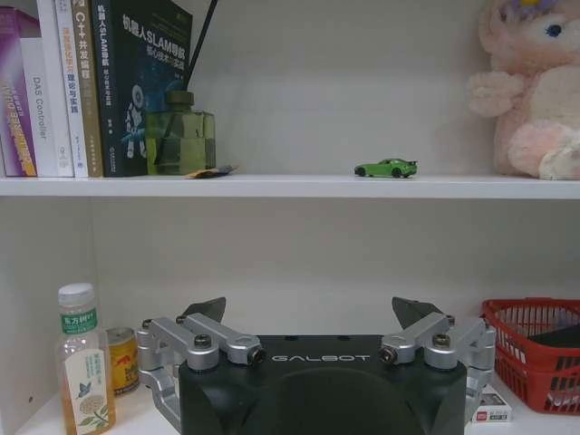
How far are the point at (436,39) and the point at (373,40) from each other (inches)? 4.1 inches.
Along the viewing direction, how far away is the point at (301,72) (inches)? 23.6 inches.
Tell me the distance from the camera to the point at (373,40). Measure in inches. 23.1 inches.
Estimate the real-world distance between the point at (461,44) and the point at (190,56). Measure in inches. 17.8 inches.
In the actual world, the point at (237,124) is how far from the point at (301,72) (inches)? 5.5 inches.
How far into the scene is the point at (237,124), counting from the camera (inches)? 24.4 inches.
